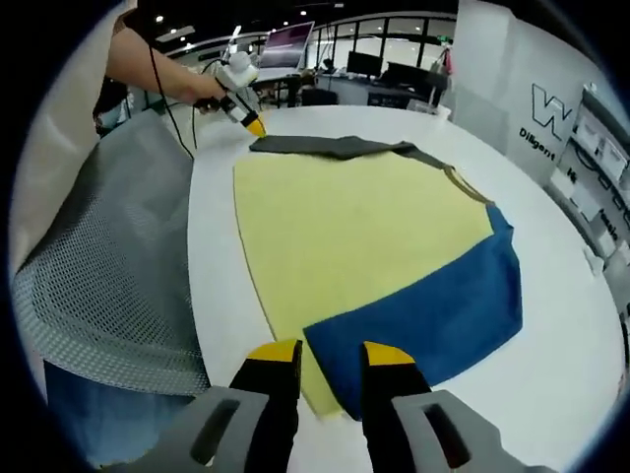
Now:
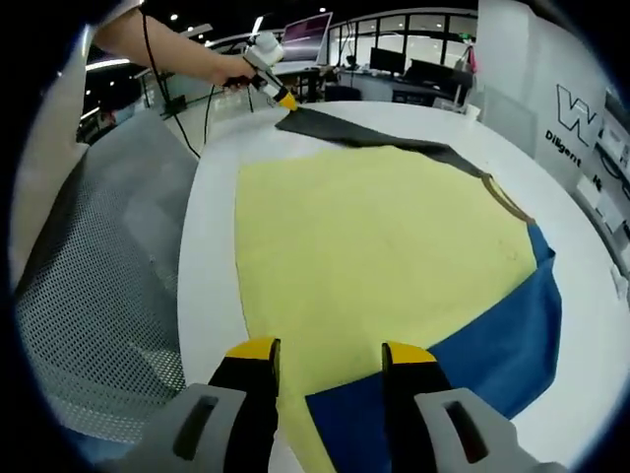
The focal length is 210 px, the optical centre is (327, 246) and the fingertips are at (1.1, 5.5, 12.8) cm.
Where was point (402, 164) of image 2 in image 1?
[372, 161]
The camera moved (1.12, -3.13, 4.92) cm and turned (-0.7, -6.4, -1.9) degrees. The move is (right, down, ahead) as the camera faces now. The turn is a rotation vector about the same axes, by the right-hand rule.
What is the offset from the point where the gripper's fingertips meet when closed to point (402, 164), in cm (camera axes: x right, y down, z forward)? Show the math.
In image 1: (372, 161)
Lens distortion: small
Without the rotation = (372, 161) rotated by (0.7, 6.4, 1.9) degrees = (401, 157)
Disparity in y = 157 - 164 = -7 px, too small to triangulate
Estimated depth ~ 29.3 cm
Right of the camera ~ 11.7 cm
Down from the camera ~ -12.8 cm
Offset = (right, down, depth) - fingertips = (11.7, -12.8, 29.3) - (1.1, 5.5, 12.8) = (10.6, -18.3, 16.5) cm
Would the fingertips close on that exact spot? no
